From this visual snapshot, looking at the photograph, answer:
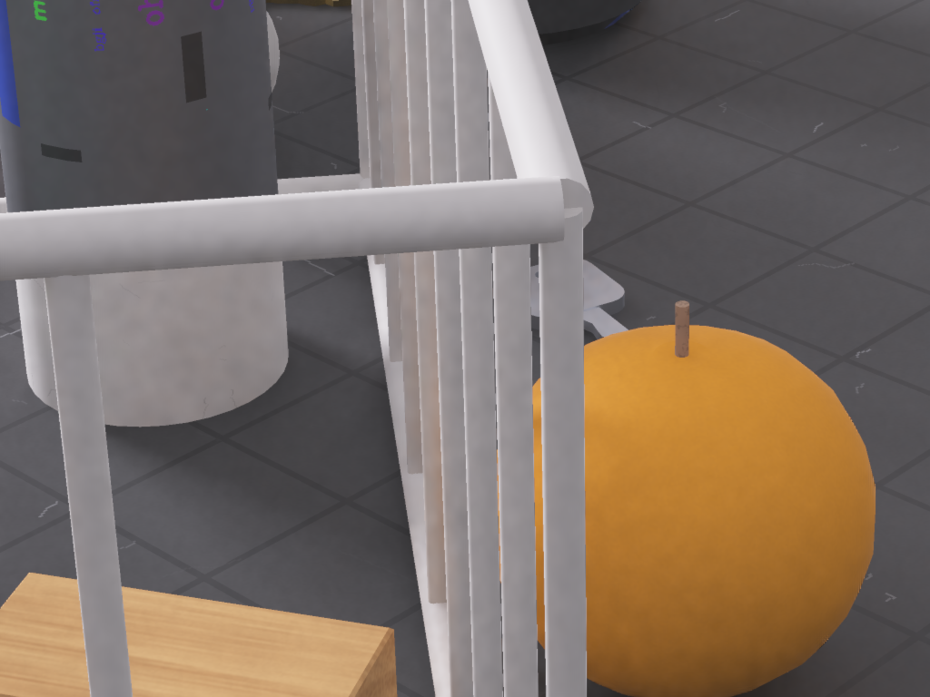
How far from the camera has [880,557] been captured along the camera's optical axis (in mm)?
563

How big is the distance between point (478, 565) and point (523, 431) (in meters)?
0.071

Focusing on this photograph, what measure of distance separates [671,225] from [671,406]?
0.213 m

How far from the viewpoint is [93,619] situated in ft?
0.988

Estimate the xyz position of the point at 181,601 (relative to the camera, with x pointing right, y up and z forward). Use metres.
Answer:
(-0.051, -0.045, 0.499)

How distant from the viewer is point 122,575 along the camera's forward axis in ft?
1.855

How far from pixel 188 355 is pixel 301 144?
149 millimetres

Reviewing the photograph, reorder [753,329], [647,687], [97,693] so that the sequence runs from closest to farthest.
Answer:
1. [97,693]
2. [647,687]
3. [753,329]

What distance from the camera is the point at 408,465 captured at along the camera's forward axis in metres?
0.582

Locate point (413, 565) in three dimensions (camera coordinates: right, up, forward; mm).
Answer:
(-10, -44, 566)

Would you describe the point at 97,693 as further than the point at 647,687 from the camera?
No

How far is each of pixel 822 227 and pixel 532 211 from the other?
422 mm

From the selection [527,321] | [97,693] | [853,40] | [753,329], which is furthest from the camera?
[853,40]

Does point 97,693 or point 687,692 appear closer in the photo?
point 97,693

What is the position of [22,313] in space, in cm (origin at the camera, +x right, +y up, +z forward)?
(-9.9, 0.8, 62.6)

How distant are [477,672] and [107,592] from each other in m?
0.138

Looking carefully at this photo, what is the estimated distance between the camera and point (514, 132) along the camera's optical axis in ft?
0.980

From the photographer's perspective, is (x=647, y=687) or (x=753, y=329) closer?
(x=647, y=687)

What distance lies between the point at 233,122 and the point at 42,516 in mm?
93

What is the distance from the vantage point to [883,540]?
0.569 m

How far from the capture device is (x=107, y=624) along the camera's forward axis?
0.990 feet

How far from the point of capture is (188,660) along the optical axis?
48.3cm

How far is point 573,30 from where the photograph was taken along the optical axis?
801 mm
